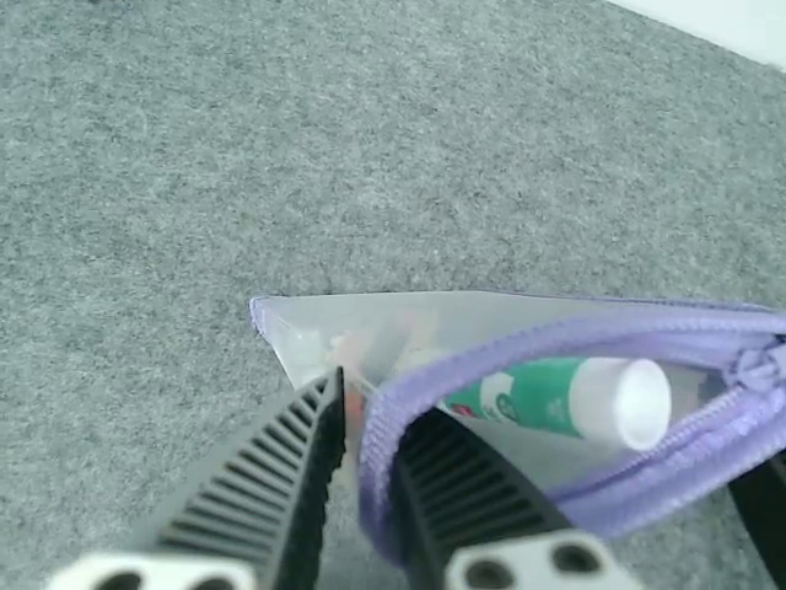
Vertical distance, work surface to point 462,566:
215 mm
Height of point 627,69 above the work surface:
0 mm
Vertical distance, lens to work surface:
292 mm
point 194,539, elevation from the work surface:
204 mm
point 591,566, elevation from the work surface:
218 mm
